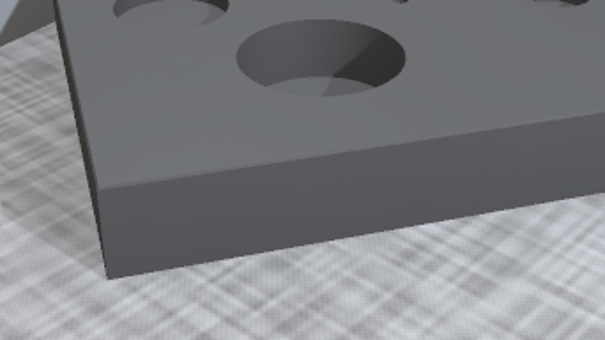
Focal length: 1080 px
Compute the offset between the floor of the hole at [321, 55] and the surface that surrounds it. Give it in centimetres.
2 centimeters.

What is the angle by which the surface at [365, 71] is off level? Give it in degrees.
90°.

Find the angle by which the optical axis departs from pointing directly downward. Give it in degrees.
57°.

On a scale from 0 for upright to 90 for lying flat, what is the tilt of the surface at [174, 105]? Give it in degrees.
90°.

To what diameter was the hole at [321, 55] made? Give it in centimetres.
4 centimeters.

